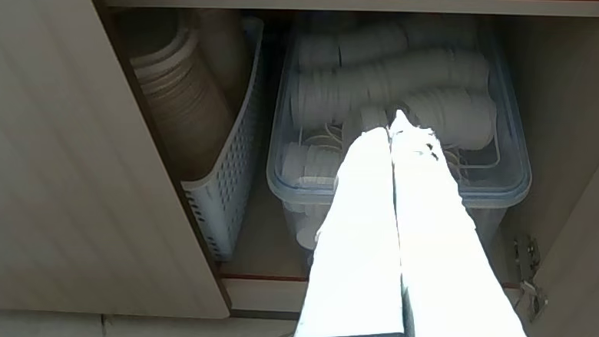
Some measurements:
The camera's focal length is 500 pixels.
Please report how much more distance separates the camera from point (466, 34) than from point (41, 191). (Unit: inches) Answer in a sentence.
Point (466, 34) is 8.2 inches farther back.

Please report how much more distance separates the camera from point (481, 16) than from point (500, 164). (Unit: inches) Answer in a sentence.
Point (481, 16) is 6.1 inches farther back.

Please report how much more distance separates the camera from point (285, 330) than from the white perforated basket near (225, 166). (Unit: inches) Answer in a sentence.
Point (285, 330) is 4.6 inches farther back.

Depth to point (180, 207), please. (Unit: inches) Answer in a sentence.
Its depth is about 20.3 inches.

